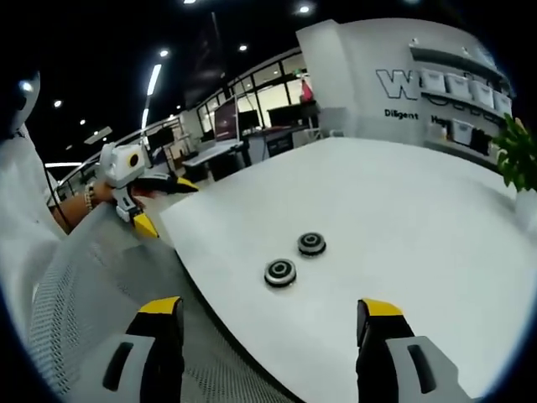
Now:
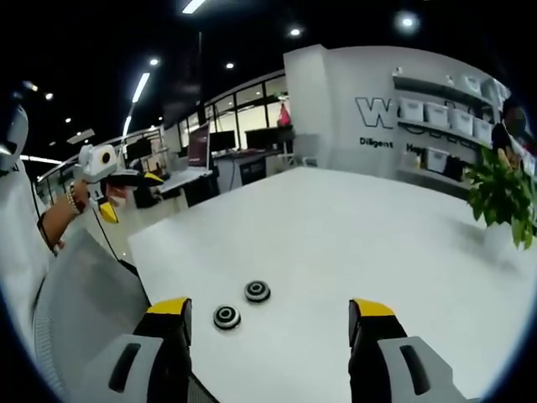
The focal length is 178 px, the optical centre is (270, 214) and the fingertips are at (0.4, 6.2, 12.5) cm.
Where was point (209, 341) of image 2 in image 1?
[259, 302]
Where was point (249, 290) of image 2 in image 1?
[303, 241]
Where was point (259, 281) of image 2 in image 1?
[313, 233]
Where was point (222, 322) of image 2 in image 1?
[276, 278]
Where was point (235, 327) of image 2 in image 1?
[289, 285]
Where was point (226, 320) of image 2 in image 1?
[281, 275]
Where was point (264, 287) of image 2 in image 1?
[319, 239]
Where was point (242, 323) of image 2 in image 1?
[297, 279]
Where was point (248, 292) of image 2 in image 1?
[303, 244]
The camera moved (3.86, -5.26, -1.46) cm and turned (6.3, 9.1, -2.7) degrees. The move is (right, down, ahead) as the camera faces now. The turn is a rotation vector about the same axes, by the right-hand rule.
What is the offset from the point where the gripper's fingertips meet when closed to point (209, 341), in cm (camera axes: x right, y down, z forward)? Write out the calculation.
Same point in image 1: (259, 302)
Lens distortion: too large to triangulate
Depth by eye ≈ 20.0 cm
Right of the camera ≈ -9.0 cm
Down from the camera ≈ 18.6 cm
Offset = (right, down, depth) − fingertips = (-9.0, 18.6, 20.0) − (0.4, 6.2, 12.5) = (-9.4, 12.4, 7.5) cm
Would the fingertips close on that exact spot? no
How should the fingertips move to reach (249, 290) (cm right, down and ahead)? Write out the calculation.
Same point in image 1: (303, 241)
Lens distortion: too large to triangulate
Depth by eye ≈ 27.5 cm
Right of the camera ≈ -3.5 cm
Down from the camera ≈ 12.6 cm
Offset = (right, down, depth) − fingertips = (-3.5, 12.6, 27.5) − (0.4, 6.2, 12.5) = (-3.9, 6.4, 15.0) cm
Would the fingertips close on that exact spot? no
